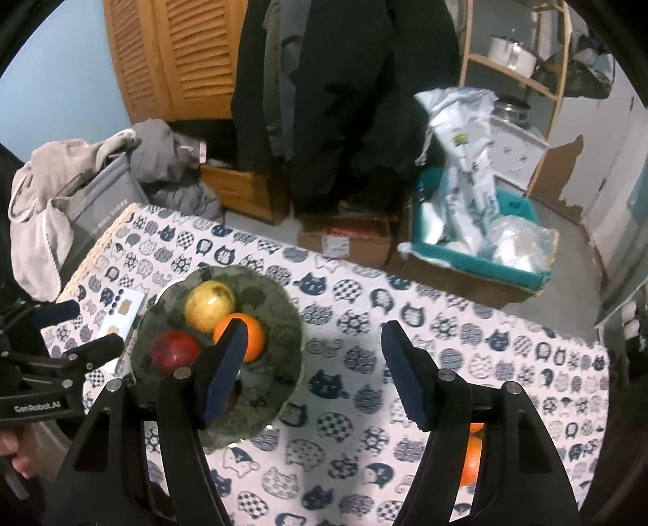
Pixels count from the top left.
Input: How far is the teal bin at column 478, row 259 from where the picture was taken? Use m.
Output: 0.406
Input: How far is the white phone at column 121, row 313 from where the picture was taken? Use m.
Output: 0.338
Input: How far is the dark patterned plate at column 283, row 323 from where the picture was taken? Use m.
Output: 0.333
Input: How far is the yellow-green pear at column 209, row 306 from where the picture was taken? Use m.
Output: 0.293
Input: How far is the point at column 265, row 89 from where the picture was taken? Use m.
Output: 0.445
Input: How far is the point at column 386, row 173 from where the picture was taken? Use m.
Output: 0.547
